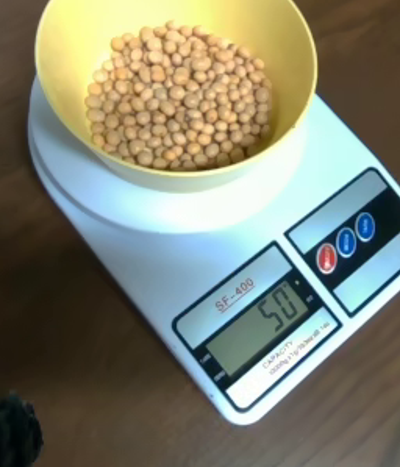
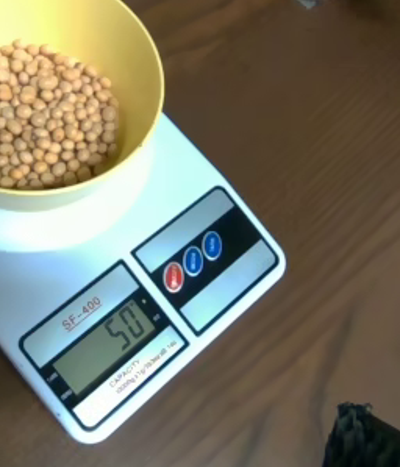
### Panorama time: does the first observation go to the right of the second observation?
no

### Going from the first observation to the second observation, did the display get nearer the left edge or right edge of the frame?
left edge

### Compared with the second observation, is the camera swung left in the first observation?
yes

